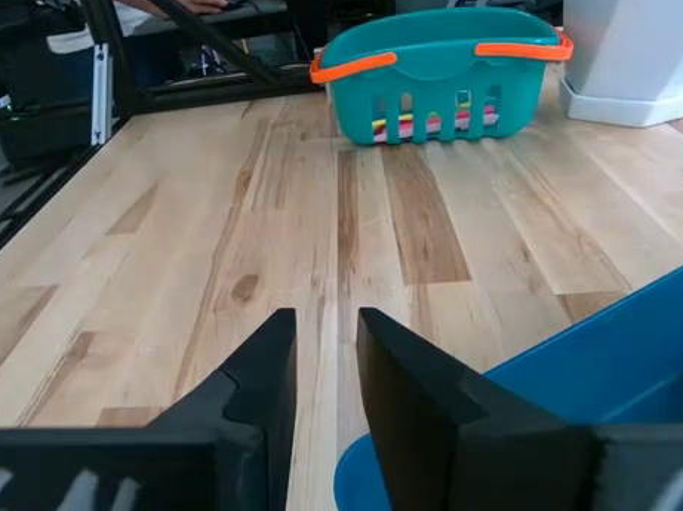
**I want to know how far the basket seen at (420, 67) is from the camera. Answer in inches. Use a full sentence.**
The basket seen at (420, 67) is at a depth of 17 inches.

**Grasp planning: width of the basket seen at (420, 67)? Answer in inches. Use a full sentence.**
The width of the basket seen at (420, 67) is 8 inches.

